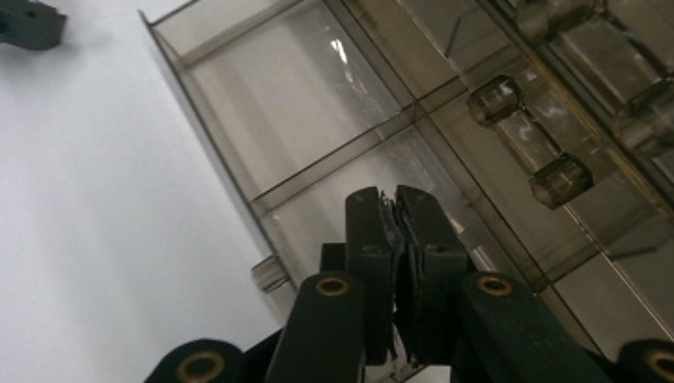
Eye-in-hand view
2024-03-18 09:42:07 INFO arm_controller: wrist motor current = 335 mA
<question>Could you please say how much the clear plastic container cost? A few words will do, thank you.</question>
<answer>Sorry, the photo can't show that.</answer>
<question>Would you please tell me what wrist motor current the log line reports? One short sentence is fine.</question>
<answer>The log reports a wrist motor current of 335 mA.</answer>
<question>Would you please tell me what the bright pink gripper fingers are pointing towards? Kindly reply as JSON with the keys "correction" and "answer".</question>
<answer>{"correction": "The gripper fingers are black, not bright pink.", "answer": "They are pointing towards a clear plastic container with compartments."}</answer>
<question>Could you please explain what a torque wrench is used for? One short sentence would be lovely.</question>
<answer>A torque wrench is used to tighten bolts or nuts to a specific torque.</answer>
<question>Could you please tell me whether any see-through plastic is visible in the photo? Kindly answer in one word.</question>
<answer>Yes</answer>
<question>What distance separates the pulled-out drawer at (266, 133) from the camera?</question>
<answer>About 16 centimeters.</answer>
